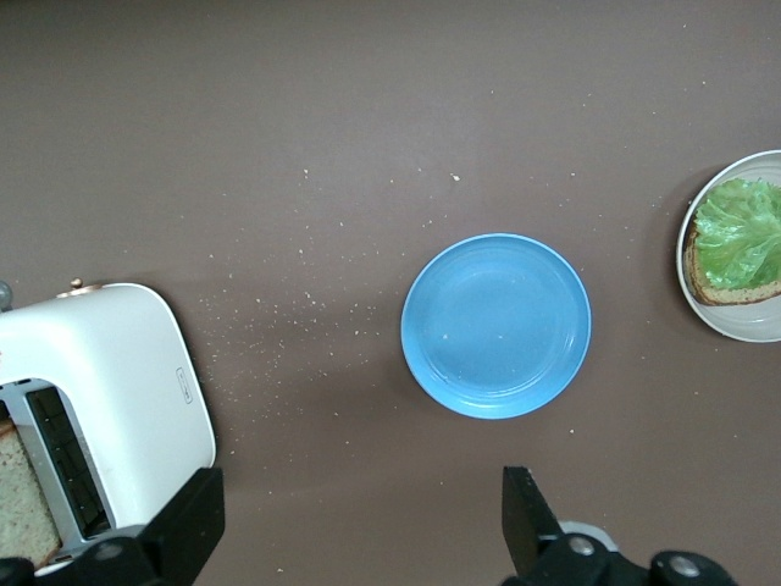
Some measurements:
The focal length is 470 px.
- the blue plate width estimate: 19.9 cm
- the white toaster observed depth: 37.6 cm
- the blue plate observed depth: 50.8 cm
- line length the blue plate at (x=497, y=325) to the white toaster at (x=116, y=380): 36.0 cm
